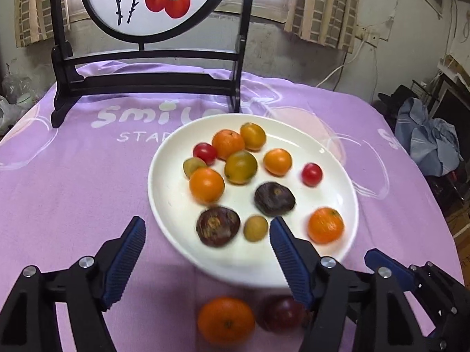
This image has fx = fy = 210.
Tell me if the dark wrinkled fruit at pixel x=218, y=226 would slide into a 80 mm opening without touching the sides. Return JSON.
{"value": true}
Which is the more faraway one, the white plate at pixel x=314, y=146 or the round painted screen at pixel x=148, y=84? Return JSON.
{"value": "round painted screen"}
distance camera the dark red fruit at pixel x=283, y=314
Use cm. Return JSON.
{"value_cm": 13.2}
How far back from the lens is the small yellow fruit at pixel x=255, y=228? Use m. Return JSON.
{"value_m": 0.196}
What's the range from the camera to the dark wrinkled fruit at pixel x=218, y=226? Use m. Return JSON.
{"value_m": 0.192}
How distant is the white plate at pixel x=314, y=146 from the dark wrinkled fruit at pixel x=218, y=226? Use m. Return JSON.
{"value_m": 0.201}
